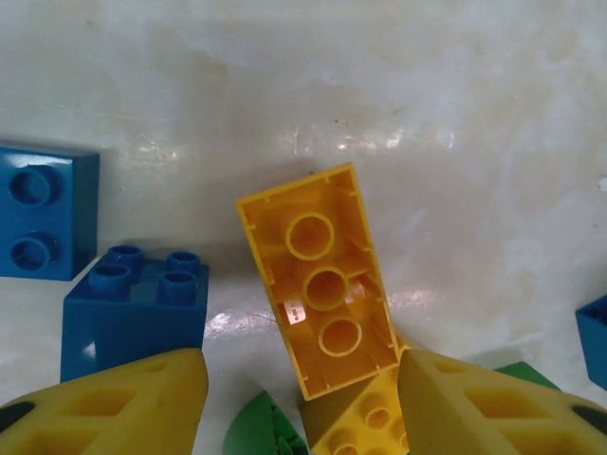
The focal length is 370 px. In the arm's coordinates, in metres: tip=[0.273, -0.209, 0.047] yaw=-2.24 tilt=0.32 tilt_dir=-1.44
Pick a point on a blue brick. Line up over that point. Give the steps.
Blue brick: at (136, 308)
Spot straight below the gripper: (289, 339)
Gap right in the image ≈ -0.038 m
Gap up in the image ≈ 0.019 m
Image right, in the arm's axes = (cos(yaw), sin(yaw)) = (cos(-2.24), sin(-2.24)) = (-0.620, -0.784)
Image up, in the arm's axes = (-sin(yaw), cos(yaw)) = (0.784, -0.620)
Move = gap right × image right + gap up × image up = -0.038 × (-0.620, -0.784) + 0.019 × (0.784, -0.620) = (0.038, 0.018) m
New position = tip + move = (0.273, -0.209) + (0.038, 0.018) = (0.311, -0.191) m
Distance to move = √(0.038² + 0.018²) = 0.042 m
Already lined up (within 0.02 m)? 0.042 ≥ 0.02, so no
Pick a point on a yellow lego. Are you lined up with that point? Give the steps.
Yellow lego: at (306, 227)
Spot straight below the gripper: (289, 339)
Gap right in the image ≈ 0.005 m
Gap up in the image ≈ 0.032 m
Image right, in the arm's axes = (cos(yaw), sin(yaw)) = (cos(-2.24), sin(-2.24)) = (-0.620, -0.784)
Image up, in the arm's axes = (-sin(yaw), cos(yaw)) = (0.784, -0.620)
Move = gap right × image right + gap up × image up = 0.005 × (-0.620, -0.784) + 0.032 × (0.784, -0.620) = (0.022, -0.024) m
New position = tip + move = (0.273, -0.209) + (0.022, -0.024) = (0.295, -0.233) m
Distance to move = √(0.022² + (-0.024)²) = 0.033 m
Lined up (within 0.02 m)? 0.033 ≥ 0.02, so no
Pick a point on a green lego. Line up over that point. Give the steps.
Green lego: at (260, 430)
Spot straight below the gripper: (289, 339)
Gap right in the image ≈ -0.008 m
Gap up in the image ≈ -0.037 m
Image right, in the arm's axes = (cos(yaw), sin(yaw)) = (cos(-2.24), sin(-2.24)) = (-0.620, -0.784)
Image up, in the arm's axes = (-sin(yaw), cos(yaw)) = (0.784, -0.620)
Move = gap right × image right + gap up × image up = -0.008 × (-0.620, -0.784) + (-0.037) × (0.784, -0.620) = (-0.024, 0.029) m
New position = tip + move = (0.273, -0.209) + (-0.024, 0.029) = (0.249, -0.180) m
Distance to move = √((-0.024)² + 0.029²) = 0.038 m
Already lined up (within 0.02 m)? 0.038 ≥ 0.02, so no
